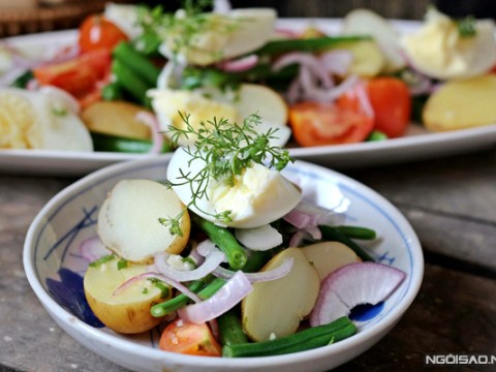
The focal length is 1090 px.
breadth of the dill sprig @ (223,156):
1.7 in.
depth reading for the red onion slice @ (353,289):
16.5 in.
longest extent of the green bean @ (295,340):
1.9 in.
